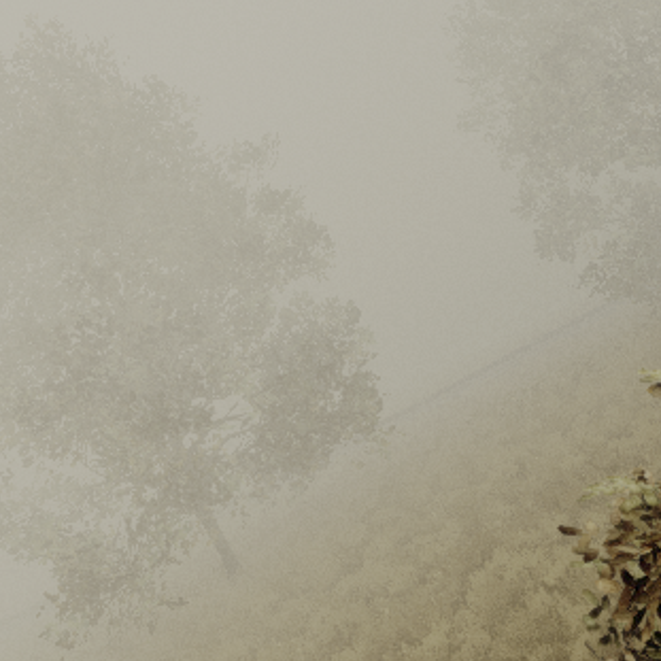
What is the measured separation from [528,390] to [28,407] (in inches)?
643

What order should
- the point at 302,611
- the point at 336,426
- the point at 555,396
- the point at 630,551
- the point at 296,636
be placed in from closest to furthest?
1. the point at 630,551
2. the point at 296,636
3. the point at 302,611
4. the point at 336,426
5. the point at 555,396

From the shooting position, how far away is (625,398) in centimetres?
1691

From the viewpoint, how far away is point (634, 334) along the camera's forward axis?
78.2 ft

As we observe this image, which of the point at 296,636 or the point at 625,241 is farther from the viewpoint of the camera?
the point at 625,241

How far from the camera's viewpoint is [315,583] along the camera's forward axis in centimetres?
1503

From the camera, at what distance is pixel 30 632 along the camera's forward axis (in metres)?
33.3

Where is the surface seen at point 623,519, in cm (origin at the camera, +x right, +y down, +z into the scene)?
(162, 101, 374)

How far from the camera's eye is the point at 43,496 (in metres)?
22.9

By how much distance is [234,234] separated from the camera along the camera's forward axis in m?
23.4

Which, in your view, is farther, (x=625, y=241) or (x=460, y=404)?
(x=460, y=404)

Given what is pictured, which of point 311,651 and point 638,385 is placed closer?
point 311,651

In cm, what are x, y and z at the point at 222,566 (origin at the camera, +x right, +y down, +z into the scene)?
(-310, 693, 2216)

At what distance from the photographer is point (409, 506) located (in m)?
17.8

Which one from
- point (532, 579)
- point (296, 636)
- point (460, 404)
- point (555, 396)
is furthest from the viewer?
point (460, 404)

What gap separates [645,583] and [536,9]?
28123mm

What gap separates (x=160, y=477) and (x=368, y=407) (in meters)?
5.95

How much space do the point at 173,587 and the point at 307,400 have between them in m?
8.29

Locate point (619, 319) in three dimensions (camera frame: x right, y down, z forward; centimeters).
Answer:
(1411, -62, 3190)

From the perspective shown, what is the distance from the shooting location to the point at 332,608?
12843mm

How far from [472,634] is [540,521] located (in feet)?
10.7

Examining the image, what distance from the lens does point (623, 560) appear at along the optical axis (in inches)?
122
